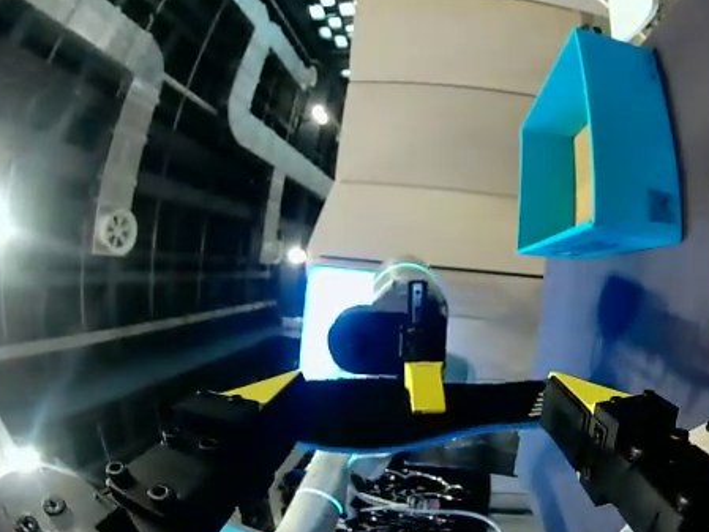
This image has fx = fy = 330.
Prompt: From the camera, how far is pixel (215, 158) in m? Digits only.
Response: 4.46

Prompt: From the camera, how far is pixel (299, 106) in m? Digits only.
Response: 5.59

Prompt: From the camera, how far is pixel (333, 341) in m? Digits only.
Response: 0.32

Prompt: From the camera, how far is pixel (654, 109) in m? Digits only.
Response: 0.26

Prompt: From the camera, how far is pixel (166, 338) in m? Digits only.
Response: 4.07

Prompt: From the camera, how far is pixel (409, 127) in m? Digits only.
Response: 2.24

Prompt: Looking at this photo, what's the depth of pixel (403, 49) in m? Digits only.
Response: 2.10

